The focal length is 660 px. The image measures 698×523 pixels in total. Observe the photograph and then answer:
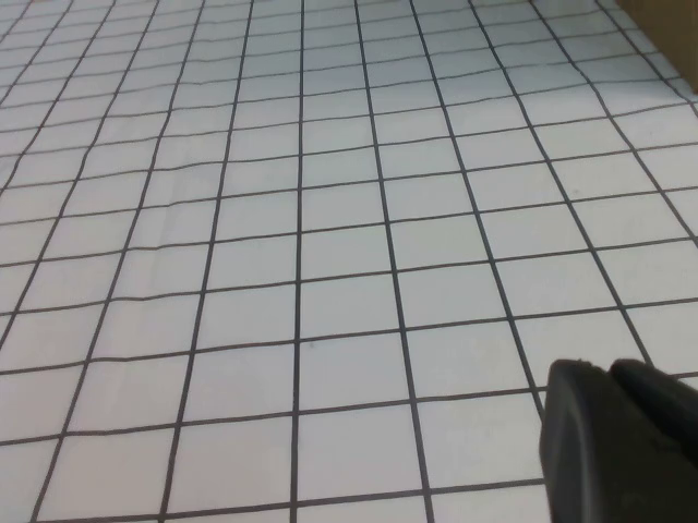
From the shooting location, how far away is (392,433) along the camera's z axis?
10.41 inches

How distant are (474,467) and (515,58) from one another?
338mm

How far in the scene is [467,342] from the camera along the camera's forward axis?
0.956 feet

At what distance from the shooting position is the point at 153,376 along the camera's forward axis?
301mm

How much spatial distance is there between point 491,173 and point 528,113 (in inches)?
2.82

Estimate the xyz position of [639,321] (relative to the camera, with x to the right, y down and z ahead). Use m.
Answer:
(0.130, 0.023, 0.290)

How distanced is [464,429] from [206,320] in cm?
13.3

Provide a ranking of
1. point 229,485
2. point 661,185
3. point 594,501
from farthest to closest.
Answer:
point 661,185
point 229,485
point 594,501

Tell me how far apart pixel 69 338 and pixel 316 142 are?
196 mm

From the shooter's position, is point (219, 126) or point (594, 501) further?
point (219, 126)

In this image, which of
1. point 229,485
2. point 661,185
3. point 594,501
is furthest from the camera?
point 661,185

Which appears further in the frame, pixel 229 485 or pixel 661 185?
pixel 661 185

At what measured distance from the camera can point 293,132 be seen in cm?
44.1

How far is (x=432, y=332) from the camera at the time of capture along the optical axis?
0.30 metres

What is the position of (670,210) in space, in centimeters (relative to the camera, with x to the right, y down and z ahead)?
(16.9, -3.1, 34.2)

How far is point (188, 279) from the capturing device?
1.130ft

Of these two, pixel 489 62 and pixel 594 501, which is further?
pixel 489 62

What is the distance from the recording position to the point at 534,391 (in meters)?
0.27

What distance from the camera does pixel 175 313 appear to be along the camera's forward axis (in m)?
0.33

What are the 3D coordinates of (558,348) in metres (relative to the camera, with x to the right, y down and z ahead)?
(0.093, 0.033, 0.283)

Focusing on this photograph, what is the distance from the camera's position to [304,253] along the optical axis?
348 mm

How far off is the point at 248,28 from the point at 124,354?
0.37 metres

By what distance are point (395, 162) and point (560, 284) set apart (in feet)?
0.44
